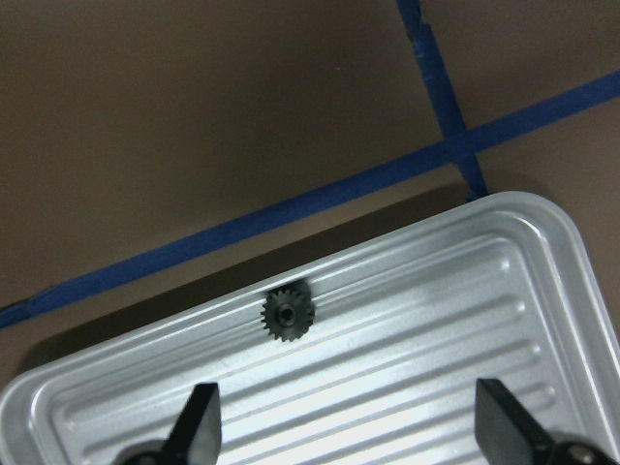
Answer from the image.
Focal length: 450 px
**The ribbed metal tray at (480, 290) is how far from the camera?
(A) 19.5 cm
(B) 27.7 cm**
A

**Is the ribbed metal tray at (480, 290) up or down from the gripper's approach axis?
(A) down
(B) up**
B

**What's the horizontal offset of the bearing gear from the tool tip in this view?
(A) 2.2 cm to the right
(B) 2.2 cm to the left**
B

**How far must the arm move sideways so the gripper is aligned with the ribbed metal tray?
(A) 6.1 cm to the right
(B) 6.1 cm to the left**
A

